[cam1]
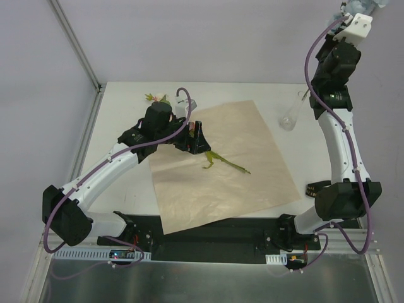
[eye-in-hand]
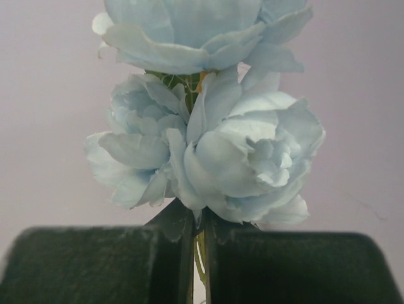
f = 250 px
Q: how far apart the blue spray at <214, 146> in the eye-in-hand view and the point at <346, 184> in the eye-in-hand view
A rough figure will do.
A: Approx. 38 centimetres.
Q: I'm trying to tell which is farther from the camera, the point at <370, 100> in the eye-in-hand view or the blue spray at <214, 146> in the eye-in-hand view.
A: The point at <370, 100> in the eye-in-hand view.
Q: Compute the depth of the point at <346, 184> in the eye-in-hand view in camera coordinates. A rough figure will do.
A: Approx. 38 centimetres.
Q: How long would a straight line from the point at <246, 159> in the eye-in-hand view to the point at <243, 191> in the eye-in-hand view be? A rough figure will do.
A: Approx. 1 centimetre.
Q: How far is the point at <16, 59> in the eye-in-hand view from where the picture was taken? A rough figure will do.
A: Approx. 33 centimetres.
